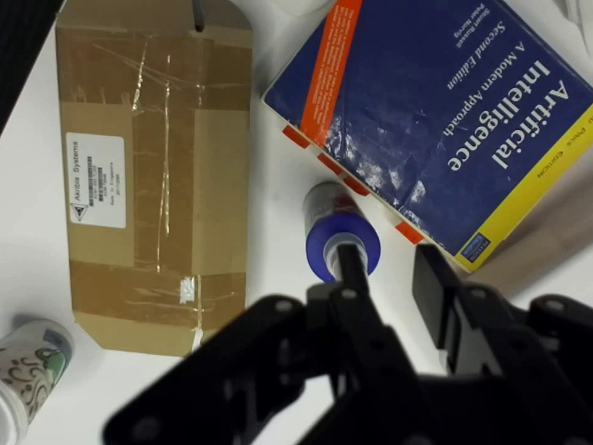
- depth to the book at pixel (430, 105): 37.8cm.
- range pixel (272, 169) to pixel (147, 142): 11.3cm.
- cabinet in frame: No.
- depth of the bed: Can't see any bed.
